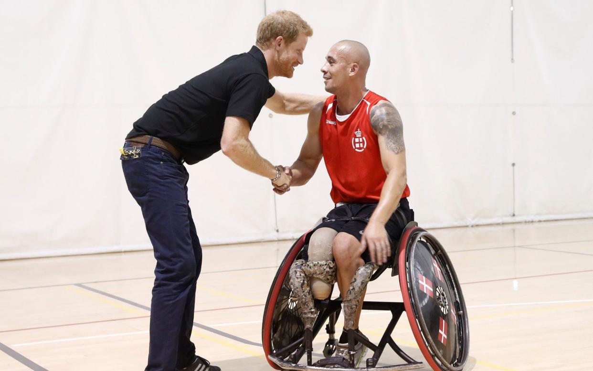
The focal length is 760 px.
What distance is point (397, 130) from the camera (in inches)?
111

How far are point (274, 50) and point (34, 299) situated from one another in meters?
2.73

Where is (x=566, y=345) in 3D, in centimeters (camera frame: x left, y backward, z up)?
(-112, -317, -67)

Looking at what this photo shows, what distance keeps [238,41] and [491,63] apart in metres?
2.90

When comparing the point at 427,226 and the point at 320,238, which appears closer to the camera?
the point at 320,238

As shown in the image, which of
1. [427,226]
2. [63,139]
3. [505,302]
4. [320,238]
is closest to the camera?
[320,238]

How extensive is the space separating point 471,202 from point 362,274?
606cm

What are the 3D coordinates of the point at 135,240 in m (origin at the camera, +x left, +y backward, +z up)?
(1.49, -7.04, -0.51)

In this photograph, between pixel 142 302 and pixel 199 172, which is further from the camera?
pixel 199 172

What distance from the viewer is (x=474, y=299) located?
171 inches

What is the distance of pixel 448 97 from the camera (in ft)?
27.0

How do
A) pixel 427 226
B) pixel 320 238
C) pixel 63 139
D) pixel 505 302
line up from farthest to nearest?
pixel 427 226, pixel 63 139, pixel 505 302, pixel 320 238

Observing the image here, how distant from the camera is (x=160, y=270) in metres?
2.67

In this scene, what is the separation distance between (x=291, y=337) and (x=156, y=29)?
15.5 feet

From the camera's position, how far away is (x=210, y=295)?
4758mm

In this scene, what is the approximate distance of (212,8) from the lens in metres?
7.21

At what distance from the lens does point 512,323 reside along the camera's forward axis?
3684 millimetres

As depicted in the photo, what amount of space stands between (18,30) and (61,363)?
4.24 metres

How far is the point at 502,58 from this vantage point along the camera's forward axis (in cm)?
845

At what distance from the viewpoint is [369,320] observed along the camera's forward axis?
387 cm

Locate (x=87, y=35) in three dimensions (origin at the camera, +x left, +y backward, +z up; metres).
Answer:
(1.86, -6.79, 1.33)

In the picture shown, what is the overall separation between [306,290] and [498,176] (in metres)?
6.26

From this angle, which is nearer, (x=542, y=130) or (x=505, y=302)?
(x=505, y=302)
